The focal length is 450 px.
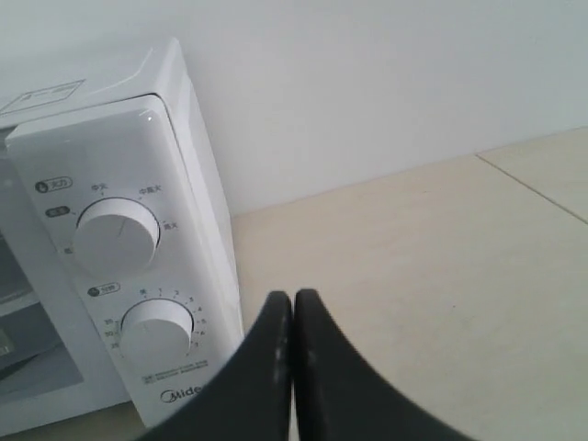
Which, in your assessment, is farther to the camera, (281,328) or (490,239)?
(490,239)

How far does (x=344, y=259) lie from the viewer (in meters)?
0.524

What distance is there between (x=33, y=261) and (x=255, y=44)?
1.178 ft

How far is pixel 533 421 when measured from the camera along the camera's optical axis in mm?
315

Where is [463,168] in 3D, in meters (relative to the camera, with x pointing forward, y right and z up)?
(0.665, 0.251, 0.048)

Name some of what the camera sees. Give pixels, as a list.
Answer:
- microwave (183,118)

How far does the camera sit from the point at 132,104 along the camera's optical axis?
252 mm

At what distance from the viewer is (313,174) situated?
0.654 m

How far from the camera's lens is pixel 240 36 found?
538 mm

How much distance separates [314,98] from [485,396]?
39.6 cm

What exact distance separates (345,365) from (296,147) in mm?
556

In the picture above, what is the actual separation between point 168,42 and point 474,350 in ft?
1.359

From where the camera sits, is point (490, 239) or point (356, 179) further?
point (356, 179)

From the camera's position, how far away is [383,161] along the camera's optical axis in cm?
66.4

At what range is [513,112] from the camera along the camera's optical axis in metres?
0.663

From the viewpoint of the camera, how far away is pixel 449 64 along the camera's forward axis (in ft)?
1.993

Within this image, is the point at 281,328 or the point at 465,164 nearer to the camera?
the point at 281,328

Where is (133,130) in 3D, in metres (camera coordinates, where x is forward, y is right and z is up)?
(0.243, -0.085, 0.038)
